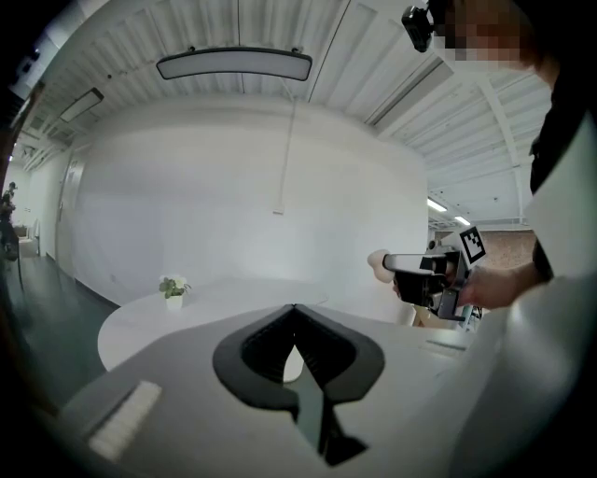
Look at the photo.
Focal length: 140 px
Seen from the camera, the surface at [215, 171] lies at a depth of 105.9 centimeters.
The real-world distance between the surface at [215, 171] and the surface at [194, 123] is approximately 65.8 centimeters.
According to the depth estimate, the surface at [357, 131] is 132.2 centimeters from the camera.
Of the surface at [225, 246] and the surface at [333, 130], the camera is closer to the surface at [225, 246].
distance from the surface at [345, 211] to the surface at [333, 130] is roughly 90.3 centimeters
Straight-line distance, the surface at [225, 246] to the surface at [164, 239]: 58.5 centimeters.
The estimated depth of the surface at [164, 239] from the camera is 97.1 centimeters.
